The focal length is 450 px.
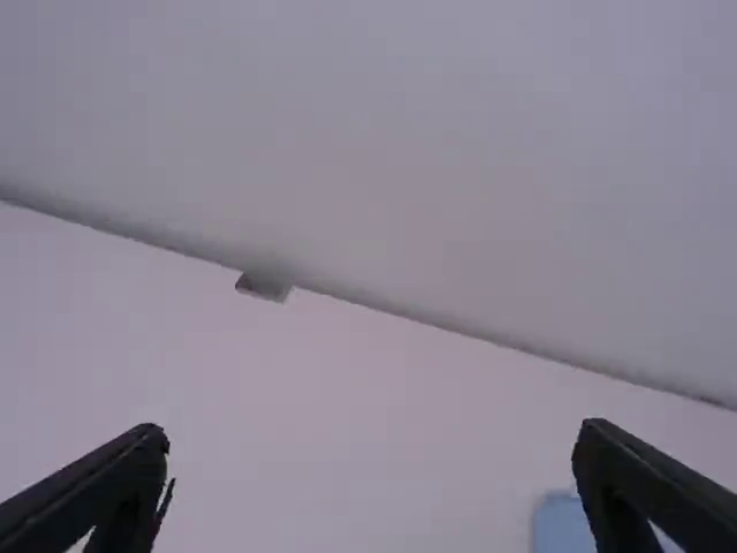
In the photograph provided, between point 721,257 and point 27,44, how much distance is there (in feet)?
2.32

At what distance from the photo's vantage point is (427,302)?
0.57 m

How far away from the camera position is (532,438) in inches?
19.05

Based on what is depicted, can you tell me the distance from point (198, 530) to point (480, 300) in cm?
37.5

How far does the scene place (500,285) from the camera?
517mm

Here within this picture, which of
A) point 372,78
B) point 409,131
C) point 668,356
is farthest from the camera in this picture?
point 668,356

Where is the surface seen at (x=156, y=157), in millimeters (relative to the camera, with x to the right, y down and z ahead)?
(-243, -142, 510)

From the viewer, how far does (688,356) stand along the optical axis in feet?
1.72

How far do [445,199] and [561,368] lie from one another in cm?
26.2

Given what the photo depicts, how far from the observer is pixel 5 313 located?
497 mm

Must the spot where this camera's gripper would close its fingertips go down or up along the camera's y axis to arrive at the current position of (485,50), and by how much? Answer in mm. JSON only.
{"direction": "up", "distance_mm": 215}

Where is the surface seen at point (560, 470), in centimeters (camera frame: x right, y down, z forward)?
(19.7, 19.5, 46.4)

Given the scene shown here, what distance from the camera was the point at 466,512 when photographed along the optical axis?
0.43 metres

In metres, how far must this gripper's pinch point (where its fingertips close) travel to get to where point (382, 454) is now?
0.38

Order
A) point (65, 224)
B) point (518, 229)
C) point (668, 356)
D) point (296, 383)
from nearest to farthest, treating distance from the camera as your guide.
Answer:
1. point (518, 229)
2. point (296, 383)
3. point (668, 356)
4. point (65, 224)

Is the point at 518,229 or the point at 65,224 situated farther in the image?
the point at 65,224

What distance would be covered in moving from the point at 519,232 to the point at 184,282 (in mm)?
398

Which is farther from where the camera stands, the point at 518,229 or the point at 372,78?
the point at 518,229

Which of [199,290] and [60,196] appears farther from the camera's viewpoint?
[60,196]

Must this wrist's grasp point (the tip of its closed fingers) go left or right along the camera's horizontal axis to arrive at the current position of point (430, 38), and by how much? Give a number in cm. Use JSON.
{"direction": "right", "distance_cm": 4.7}

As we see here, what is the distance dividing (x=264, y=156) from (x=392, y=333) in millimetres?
250

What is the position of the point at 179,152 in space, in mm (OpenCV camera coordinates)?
(-211, -143, 498)

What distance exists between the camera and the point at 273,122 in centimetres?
44.2

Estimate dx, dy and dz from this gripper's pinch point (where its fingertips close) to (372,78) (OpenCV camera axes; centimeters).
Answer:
(0.2, -20.9, 29.2)

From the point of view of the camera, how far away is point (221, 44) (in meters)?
0.40

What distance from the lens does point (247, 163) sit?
48.5cm

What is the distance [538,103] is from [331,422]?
355mm
